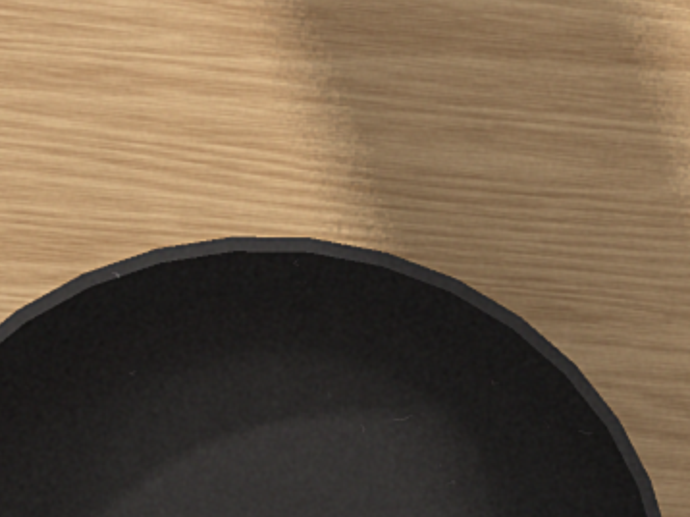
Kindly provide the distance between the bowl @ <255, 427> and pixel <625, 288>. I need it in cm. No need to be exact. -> Approx. 10 centimetres
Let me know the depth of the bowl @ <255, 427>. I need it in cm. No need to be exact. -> Approx. 26 centimetres
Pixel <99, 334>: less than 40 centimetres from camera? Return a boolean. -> True
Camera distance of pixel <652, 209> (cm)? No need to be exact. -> Approx. 26 centimetres
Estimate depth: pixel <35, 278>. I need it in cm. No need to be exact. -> Approx. 26 centimetres
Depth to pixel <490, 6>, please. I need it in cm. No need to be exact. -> Approx. 25 centimetres
